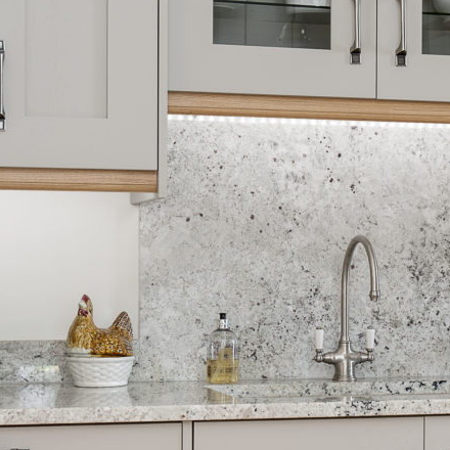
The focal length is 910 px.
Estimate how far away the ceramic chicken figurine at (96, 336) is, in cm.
220.1
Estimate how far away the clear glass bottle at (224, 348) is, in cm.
231.6
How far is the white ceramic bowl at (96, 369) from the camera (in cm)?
217.8
